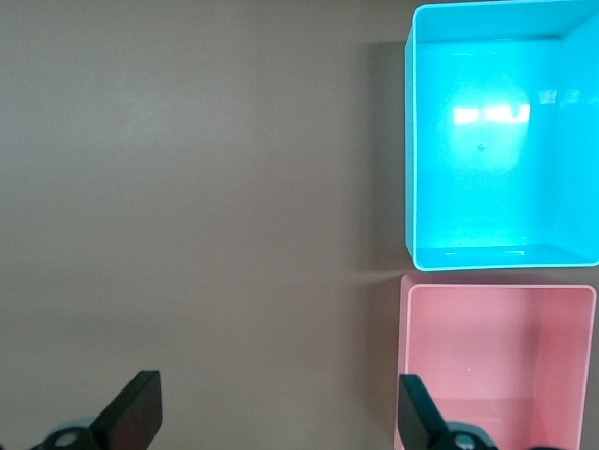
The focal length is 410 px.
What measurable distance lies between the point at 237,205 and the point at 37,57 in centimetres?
36.9

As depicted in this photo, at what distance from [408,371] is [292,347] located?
182 millimetres

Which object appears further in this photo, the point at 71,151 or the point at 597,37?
the point at 71,151

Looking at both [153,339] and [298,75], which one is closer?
[298,75]

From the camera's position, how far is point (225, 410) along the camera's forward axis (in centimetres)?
66.0

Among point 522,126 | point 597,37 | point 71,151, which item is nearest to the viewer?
point 597,37

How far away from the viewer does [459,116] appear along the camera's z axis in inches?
23.01

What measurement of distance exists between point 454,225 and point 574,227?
157 mm

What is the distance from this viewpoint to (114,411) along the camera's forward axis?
0.393 feet

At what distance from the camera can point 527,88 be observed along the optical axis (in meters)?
0.574

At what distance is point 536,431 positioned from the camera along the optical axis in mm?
620

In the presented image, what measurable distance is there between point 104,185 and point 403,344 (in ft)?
1.674

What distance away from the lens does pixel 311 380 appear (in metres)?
0.645

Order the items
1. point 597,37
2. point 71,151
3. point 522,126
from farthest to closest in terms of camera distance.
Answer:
point 71,151 > point 522,126 > point 597,37

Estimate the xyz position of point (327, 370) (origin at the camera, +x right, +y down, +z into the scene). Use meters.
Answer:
(0.045, 0.233, 0.642)

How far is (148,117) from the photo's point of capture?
0.613 metres

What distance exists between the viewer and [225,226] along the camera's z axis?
2.050 ft

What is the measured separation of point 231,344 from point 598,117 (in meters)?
0.606

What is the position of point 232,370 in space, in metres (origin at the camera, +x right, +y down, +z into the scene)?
(-0.109, 0.236, 0.651)

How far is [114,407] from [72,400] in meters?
0.685

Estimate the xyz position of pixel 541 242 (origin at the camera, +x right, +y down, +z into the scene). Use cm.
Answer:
(36.3, 2.7, 59.4)

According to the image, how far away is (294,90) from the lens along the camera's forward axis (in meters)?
0.596
